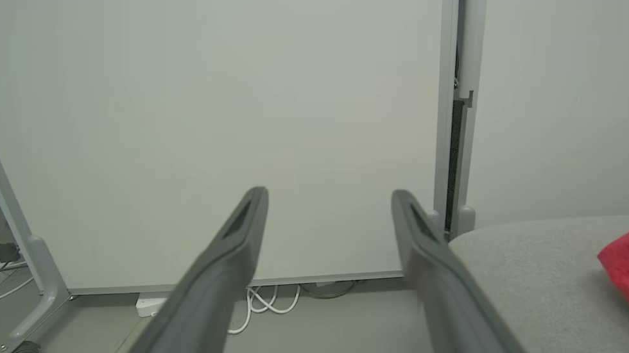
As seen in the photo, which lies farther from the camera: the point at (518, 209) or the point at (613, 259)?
the point at (518, 209)
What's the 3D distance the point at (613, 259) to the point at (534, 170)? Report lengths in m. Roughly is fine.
0.47 m
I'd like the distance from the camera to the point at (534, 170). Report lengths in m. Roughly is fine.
0.66 m
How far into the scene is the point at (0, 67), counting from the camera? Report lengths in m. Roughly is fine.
0.63 m
